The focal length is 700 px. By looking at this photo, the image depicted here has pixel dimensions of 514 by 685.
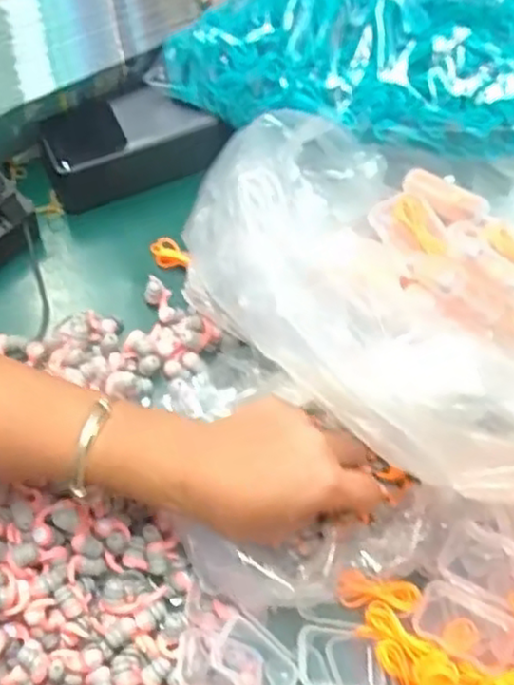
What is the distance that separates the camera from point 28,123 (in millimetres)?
510

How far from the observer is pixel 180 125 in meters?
0.534

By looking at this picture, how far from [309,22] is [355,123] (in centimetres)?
7.2

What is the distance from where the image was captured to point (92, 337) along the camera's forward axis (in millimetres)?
494

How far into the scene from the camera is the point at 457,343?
14.88 inches

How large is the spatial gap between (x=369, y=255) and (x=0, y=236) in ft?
0.840

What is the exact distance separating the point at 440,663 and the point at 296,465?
14.5cm

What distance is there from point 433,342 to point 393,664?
19.4cm

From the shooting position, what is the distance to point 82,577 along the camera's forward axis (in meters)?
0.396

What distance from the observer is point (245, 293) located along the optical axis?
0.402 metres

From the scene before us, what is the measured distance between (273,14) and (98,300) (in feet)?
0.731

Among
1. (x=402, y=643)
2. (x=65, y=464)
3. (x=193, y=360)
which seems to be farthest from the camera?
(x=193, y=360)

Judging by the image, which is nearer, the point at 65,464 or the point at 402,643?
the point at 65,464

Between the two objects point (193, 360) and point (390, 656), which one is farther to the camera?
point (193, 360)

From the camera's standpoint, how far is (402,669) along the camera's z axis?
1.346 feet

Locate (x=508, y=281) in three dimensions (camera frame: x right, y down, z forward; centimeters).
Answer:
(13.9, -3.1, 42.1)

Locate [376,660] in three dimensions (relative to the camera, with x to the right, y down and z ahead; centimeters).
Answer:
(7.3, 19.4, 41.4)

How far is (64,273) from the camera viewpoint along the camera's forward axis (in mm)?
529

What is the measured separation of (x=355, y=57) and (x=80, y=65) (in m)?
0.189

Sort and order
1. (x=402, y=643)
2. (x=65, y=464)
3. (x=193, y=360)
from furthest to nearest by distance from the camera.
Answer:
(x=193, y=360) → (x=402, y=643) → (x=65, y=464)

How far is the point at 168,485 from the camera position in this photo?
351 mm

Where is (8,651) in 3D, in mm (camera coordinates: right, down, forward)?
(-146, 181, 377)

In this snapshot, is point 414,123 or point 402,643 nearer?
point 402,643
